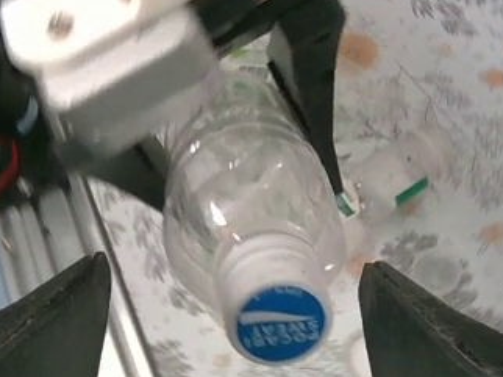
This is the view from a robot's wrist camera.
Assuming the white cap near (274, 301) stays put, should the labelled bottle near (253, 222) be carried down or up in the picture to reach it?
down
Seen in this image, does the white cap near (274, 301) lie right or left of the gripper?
right
